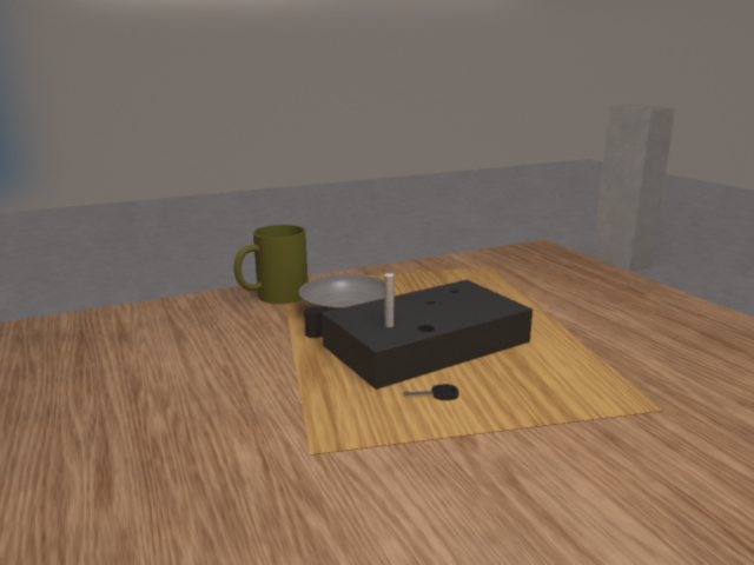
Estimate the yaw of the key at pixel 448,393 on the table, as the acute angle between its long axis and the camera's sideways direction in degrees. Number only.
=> 6
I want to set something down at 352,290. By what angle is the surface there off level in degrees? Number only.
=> 41
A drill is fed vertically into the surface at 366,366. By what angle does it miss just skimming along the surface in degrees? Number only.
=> 0
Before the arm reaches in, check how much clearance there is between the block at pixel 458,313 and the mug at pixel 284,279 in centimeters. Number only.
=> 14.8
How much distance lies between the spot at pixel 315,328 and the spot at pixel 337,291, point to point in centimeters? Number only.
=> 12.9
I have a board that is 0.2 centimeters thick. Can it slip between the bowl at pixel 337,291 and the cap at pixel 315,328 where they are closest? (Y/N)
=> Y.
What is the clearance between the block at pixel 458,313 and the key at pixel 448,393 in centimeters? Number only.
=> 2.3
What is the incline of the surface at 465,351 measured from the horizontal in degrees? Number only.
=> 90
